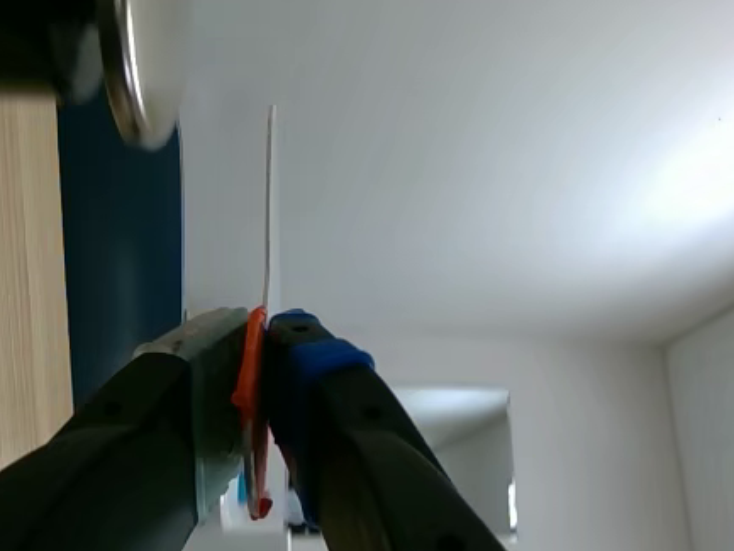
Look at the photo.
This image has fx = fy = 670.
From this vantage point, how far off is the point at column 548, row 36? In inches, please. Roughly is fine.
50 inches
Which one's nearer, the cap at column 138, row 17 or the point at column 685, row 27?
the cap at column 138, row 17
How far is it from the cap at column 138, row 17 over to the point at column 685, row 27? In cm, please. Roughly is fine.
137 centimetres
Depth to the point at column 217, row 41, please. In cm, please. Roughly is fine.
127 centimetres
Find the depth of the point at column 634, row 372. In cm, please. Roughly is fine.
279 centimetres
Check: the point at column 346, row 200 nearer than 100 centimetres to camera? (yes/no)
no
